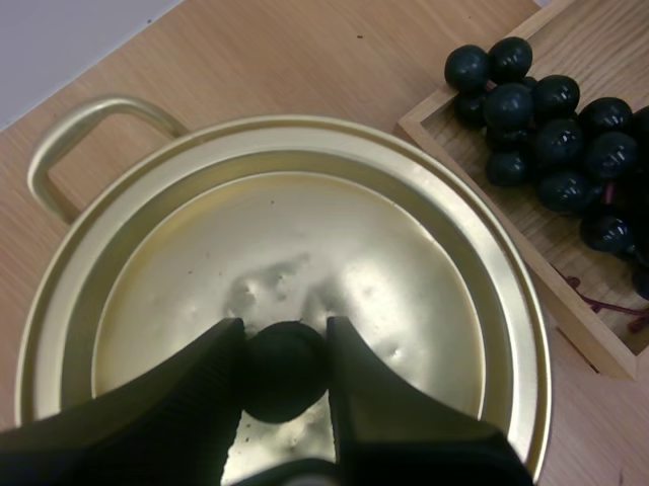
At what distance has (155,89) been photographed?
0.225 m

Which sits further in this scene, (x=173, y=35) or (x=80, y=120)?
(x=173, y=35)

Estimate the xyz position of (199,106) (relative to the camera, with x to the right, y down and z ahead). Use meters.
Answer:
(-0.075, -0.077, 0.223)

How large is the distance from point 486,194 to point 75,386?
0.193m

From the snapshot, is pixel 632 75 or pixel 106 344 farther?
pixel 632 75

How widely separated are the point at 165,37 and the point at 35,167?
145 mm

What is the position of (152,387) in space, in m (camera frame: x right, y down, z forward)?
(-0.036, 0.029, 0.079)

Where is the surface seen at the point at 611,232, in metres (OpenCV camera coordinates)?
(0.122, -0.004, 0.170)

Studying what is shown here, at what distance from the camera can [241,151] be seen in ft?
0.456

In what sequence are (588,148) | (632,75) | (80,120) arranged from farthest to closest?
(632,75) > (588,148) > (80,120)

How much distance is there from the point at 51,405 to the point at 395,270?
4.76 inches

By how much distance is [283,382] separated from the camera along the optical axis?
0.379 ft

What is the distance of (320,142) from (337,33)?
125 millimetres

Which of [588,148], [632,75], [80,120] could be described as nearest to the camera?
[80,120]

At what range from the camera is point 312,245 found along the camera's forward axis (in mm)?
137

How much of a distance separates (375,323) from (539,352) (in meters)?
0.055

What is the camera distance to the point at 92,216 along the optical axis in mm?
133

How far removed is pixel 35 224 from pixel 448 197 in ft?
0.707

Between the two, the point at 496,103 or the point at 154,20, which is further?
the point at 154,20

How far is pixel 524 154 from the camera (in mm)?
177

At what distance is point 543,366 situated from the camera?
0.419 ft

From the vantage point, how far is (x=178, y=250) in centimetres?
13.9

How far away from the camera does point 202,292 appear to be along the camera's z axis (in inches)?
5.27
